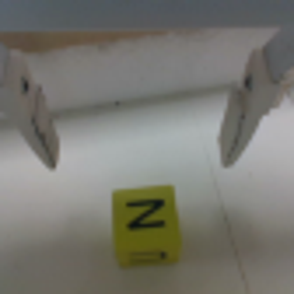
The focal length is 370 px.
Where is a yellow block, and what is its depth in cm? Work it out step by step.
Pixel: (145, 229)
Endpoints: (113, 229), (175, 223)
Size in the image = √((175 − 113)² + (229 − 223)²) = 62 px
Real size ≈ 3.3 cm
Distance = focal length × real size / size in the image = 370 × 3.3 / 62 = 19.7 cm
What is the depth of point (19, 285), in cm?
21.3
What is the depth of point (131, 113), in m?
0.274
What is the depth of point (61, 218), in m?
0.233
